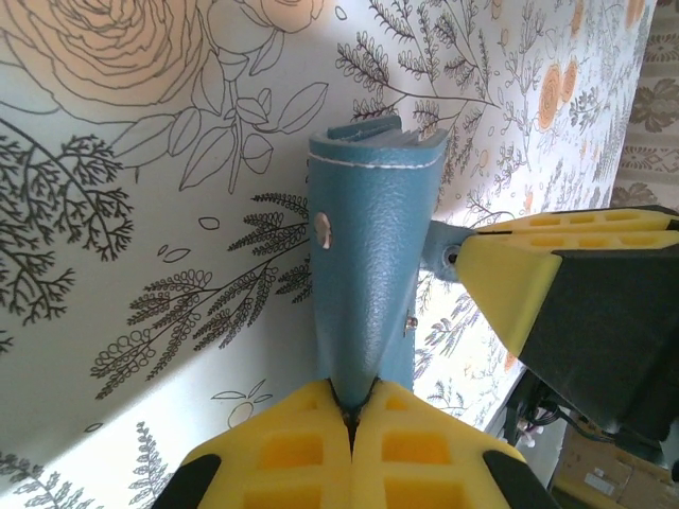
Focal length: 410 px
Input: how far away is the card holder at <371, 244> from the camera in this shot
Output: Relative to the camera, the card holder at <371, 244> sits at a depth of 6.9 centimetres.
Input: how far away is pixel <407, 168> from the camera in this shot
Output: Relative to the camera, pixel <407, 168> sits at a depth of 6.6 centimetres.
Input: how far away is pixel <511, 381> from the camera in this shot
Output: Relative to the camera, pixel <511, 381> sits at a depth of 38.0 centimetres.
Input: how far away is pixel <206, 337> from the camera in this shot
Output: Relative to the camera, pixel <206, 337> sits at a depth of 10.2 centimetres.
